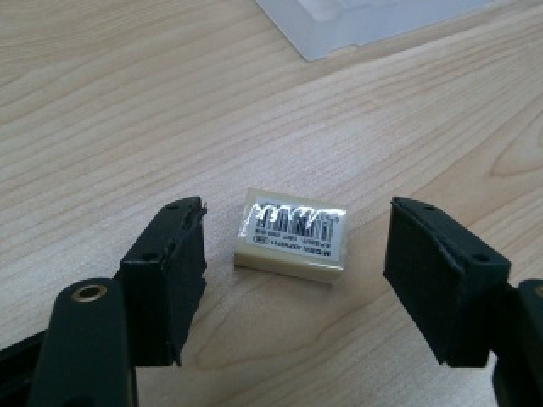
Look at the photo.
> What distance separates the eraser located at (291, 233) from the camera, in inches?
4.3 in
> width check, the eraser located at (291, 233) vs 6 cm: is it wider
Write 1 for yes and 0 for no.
0
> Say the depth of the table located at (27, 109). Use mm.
138 mm
